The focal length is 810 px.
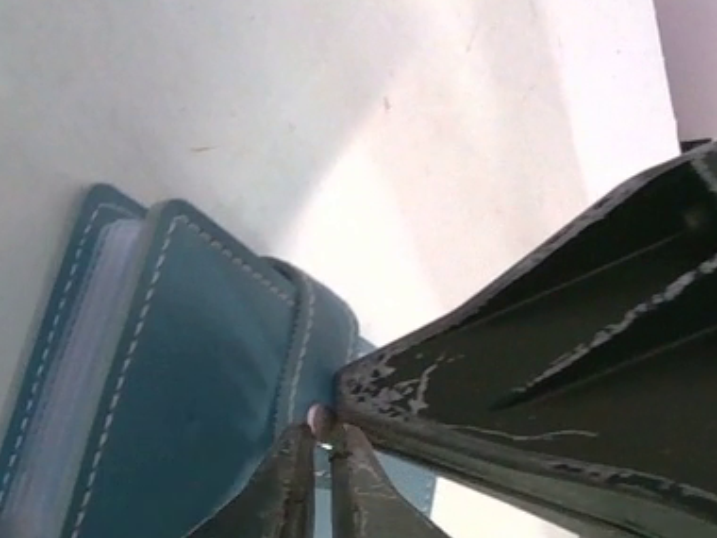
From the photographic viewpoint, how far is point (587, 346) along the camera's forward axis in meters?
0.136

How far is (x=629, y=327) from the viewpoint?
0.436 ft

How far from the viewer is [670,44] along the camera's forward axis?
0.575 meters

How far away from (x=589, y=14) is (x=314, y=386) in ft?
0.944

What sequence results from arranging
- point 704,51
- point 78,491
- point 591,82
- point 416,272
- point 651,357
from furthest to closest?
1. point 704,51
2. point 591,82
3. point 416,272
4. point 651,357
5. point 78,491

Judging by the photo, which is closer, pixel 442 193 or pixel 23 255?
pixel 23 255

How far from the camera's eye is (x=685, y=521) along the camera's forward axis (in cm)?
11.0

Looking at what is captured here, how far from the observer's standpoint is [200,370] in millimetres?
134

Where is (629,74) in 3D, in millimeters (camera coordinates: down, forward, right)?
(-100, 437, 140)

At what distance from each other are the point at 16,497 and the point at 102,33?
83 millimetres

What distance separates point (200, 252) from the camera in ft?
0.454

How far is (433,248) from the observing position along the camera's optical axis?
251 millimetres

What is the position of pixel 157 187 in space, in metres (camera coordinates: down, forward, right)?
(-0.016, 0.158, -0.039)

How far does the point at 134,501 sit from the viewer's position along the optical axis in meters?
0.121

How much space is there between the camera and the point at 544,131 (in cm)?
33.2

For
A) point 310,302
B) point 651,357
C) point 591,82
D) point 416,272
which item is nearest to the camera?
point 651,357

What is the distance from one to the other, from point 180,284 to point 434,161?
0.136 meters

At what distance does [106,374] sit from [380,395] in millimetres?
55

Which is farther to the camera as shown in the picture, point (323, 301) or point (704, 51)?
point (704, 51)

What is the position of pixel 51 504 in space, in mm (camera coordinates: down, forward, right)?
(36, 118, -46)

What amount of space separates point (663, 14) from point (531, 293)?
0.479 m

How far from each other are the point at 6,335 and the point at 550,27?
273mm

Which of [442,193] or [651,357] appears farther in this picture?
[442,193]
